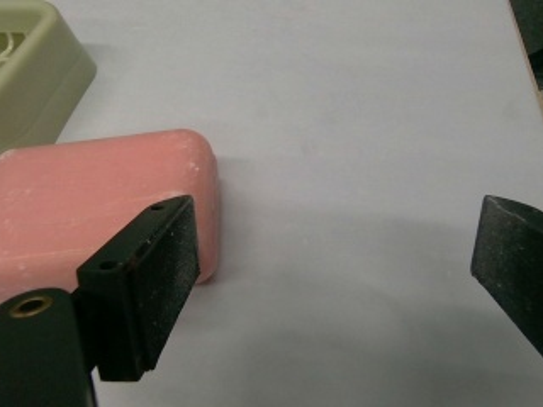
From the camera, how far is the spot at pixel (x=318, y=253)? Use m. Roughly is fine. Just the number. 0.13
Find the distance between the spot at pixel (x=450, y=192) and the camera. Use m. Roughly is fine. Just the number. 0.14
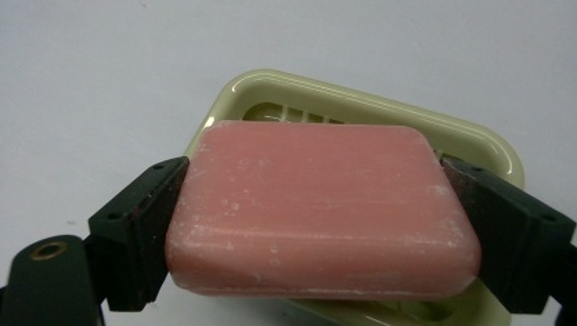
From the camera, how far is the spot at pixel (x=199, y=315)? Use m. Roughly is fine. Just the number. 0.12
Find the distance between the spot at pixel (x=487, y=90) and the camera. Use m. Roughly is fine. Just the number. 0.16
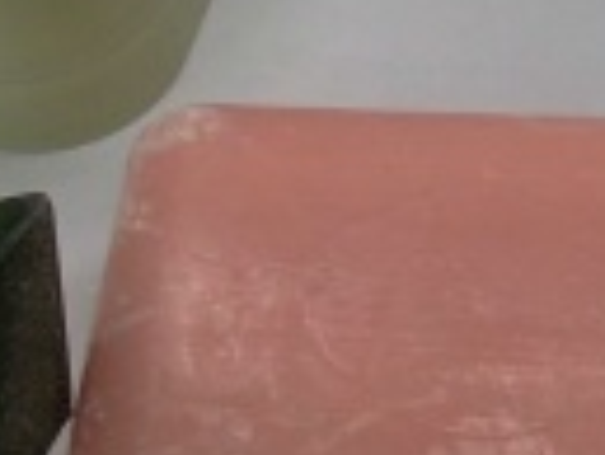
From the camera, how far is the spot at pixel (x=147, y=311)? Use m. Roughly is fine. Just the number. 0.09
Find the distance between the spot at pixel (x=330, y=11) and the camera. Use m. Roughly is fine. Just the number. 0.16
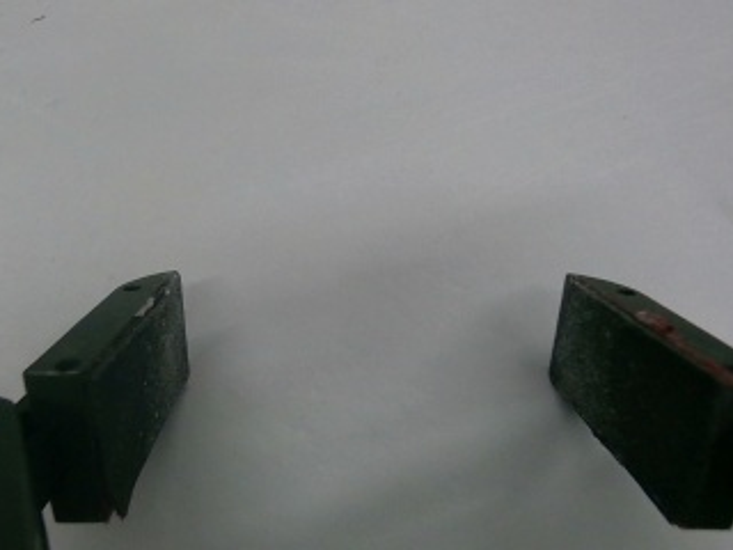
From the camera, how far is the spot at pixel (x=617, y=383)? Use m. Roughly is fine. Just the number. 0.08
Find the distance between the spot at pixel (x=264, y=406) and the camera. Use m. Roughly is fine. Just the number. 0.10
